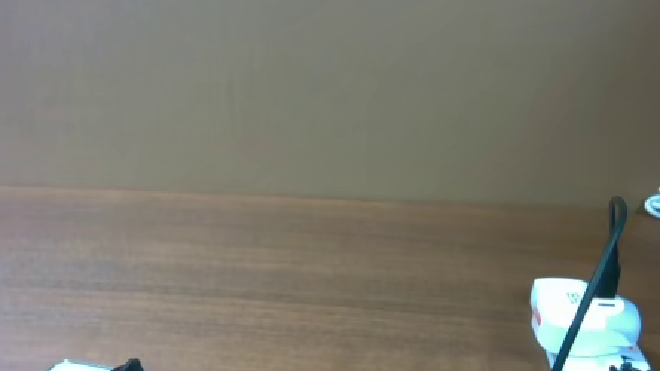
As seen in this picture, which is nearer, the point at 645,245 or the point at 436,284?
the point at 436,284

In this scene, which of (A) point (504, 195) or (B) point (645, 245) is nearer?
(B) point (645, 245)

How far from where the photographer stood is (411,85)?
58.8cm

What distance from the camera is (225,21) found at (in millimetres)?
596

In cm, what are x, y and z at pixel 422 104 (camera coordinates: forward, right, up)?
(59.4, 11.6, 10.0)

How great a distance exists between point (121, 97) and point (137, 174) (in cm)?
10.5

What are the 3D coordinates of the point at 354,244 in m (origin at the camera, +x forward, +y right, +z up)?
(0.534, 0.029, -0.066)

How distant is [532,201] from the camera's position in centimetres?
61.6

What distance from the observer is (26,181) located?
2.378ft

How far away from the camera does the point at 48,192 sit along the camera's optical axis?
2.300 ft

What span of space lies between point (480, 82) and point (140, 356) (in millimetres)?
459

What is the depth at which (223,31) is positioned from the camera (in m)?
0.601

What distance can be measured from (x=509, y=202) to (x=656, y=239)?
0.585 ft

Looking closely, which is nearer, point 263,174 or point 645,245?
point 645,245

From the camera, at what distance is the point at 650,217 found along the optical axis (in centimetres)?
57.0

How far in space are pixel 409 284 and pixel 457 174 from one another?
217 millimetres

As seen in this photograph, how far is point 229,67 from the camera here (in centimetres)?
61.6

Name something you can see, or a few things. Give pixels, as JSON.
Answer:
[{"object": "socket", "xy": [581, 321]}]
